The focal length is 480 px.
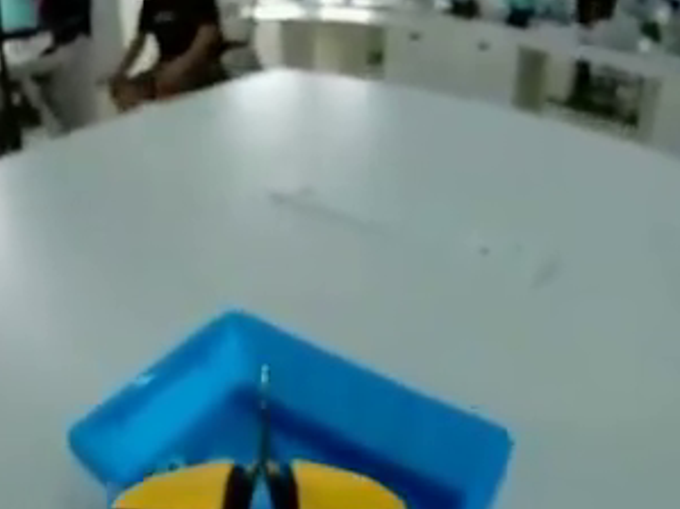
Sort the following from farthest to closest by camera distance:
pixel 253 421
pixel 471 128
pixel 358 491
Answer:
pixel 471 128 > pixel 253 421 > pixel 358 491

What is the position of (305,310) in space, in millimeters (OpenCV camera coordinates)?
(-25, 41, 356)

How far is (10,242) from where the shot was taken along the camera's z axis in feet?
1.34

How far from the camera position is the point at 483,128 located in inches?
30.23

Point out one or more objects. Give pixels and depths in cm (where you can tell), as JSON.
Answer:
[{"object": "container", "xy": [390, 441], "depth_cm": 23.9}, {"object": "tweezers", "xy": [262, 423]}]

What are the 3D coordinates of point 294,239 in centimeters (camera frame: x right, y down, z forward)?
(-4.2, -1.3, 44.1)

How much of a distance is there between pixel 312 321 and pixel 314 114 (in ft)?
1.73

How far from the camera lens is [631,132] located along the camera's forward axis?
2933 mm

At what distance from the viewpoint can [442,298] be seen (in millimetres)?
375

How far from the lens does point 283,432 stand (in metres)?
0.26

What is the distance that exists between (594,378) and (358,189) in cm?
32.7

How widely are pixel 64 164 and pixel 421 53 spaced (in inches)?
87.43

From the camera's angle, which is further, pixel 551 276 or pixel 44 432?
pixel 551 276

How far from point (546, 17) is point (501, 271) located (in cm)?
458.7

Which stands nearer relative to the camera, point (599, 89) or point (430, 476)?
point (430, 476)

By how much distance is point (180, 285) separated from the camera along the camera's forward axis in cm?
37.1

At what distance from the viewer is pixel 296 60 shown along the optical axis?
3.05m

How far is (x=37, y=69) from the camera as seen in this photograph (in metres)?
1.72
